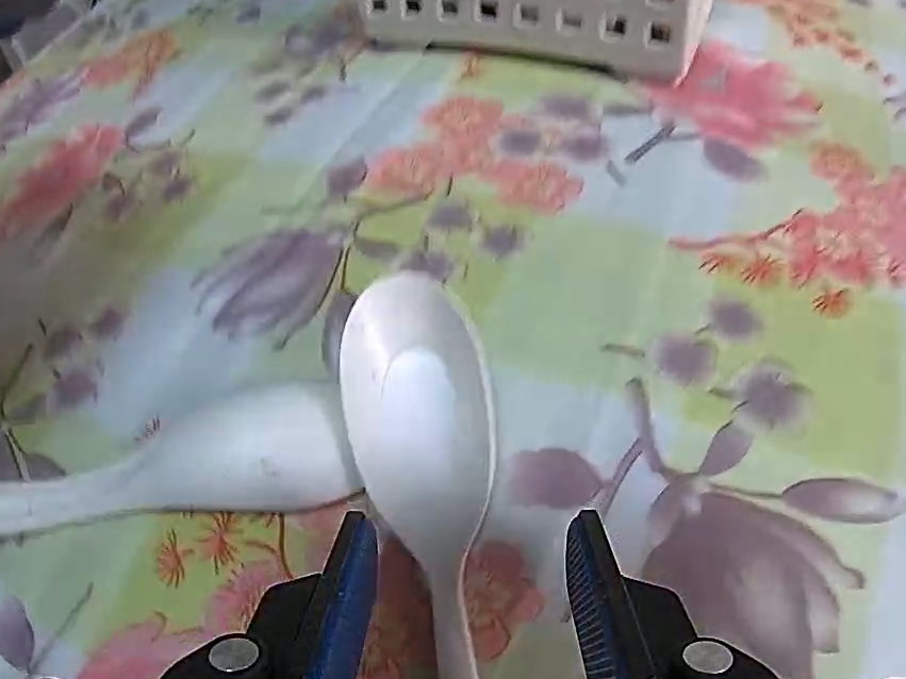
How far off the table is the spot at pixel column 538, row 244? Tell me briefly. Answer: Its height is 0 millimetres.
